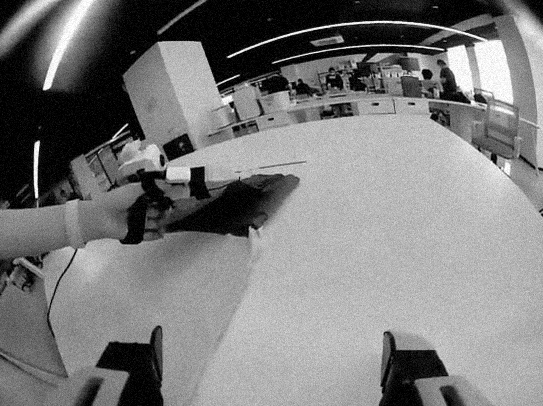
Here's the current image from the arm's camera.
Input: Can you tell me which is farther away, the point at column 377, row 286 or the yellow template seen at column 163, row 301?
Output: the yellow template seen at column 163, row 301
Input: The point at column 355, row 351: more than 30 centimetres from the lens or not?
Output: nope
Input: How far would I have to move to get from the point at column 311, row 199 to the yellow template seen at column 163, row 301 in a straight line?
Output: 24.1 centimetres
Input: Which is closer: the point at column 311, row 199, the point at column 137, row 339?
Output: the point at column 137, row 339
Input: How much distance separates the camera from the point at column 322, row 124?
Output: 85.6 centimetres
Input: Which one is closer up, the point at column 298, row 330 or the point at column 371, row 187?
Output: the point at column 298, row 330
